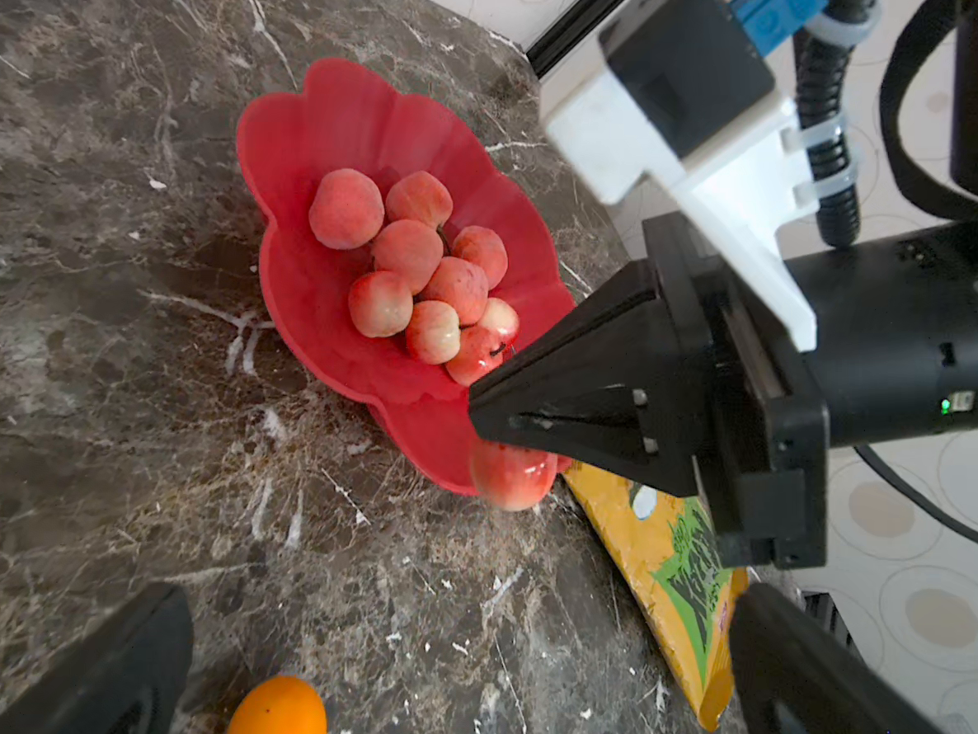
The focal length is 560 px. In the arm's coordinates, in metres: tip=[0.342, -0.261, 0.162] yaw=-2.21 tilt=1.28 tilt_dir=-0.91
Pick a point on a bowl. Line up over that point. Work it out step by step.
Bowl: pixel (324, 96)
Going straight down, the gripper lands at: (146, 705)
Offset right in the picture ≈ -0.012 m (measured in the arm's xy plane; from this camera angle, the point appears right of the landing spot)
Offset up in the picture ≈ 0.263 m
Picture right, in the arm's axes = (cos(yaw), sin(yaw)) = (cos(-2.21), sin(-2.21)) = (-0.597, -0.803)
Picture up, in the arm's axes = (-sin(yaw), cos(yaw)) = (0.803, -0.597)
Move = offset right × picture right + offset up × picture up = -0.012 × (-0.597, -0.803) + 0.263 × (0.803, -0.597) = (0.218, -0.147) m
New position = tip + move = (0.342, -0.261) + (0.218, -0.147) = (0.560, -0.408) m
Distance to move = √(0.218² + (-0.147)²) = 0.263 m
Lined up to begin with (within 0.02 m)? 0.263 ≥ 0.02, so no
